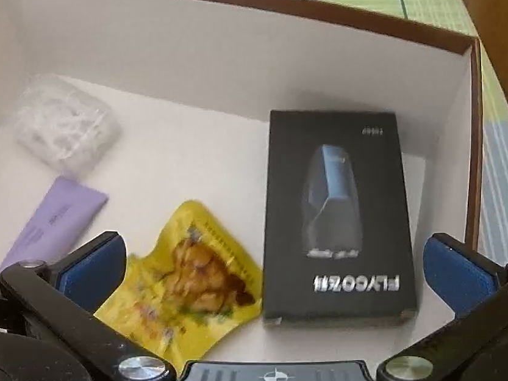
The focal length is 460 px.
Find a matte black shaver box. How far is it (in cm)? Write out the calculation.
Pixel: (338, 243)
Opposite edges: (266, 217), (408, 217)
Apparent span = 408 - 266 = 142 px
True span ≈ 7.9 cm
Depth = focal length * true span / apparent span = 460 * 7.9 / 142 = 25.6 cm
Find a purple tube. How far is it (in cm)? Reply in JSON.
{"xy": [71, 204], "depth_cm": 29.0}
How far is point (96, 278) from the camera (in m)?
0.11
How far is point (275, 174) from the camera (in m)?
0.26
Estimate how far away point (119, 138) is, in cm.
33.1
